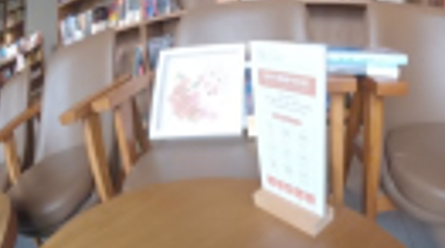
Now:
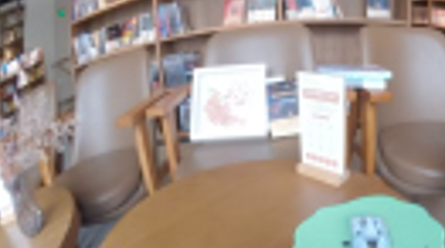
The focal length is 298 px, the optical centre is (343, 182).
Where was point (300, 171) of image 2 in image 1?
[259, 203]
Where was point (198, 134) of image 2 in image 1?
[160, 130]
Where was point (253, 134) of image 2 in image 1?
[225, 131]
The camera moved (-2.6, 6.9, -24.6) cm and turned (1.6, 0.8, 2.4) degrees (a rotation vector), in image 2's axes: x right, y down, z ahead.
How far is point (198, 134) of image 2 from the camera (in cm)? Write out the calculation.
Same point in image 1: (160, 130)
Lens distortion: too large to triangulate
Depth ≈ 99.8 cm
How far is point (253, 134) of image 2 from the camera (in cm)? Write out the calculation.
Same point in image 1: (225, 131)
Lens distortion: too large to triangulate
Depth ≈ 104.6 cm
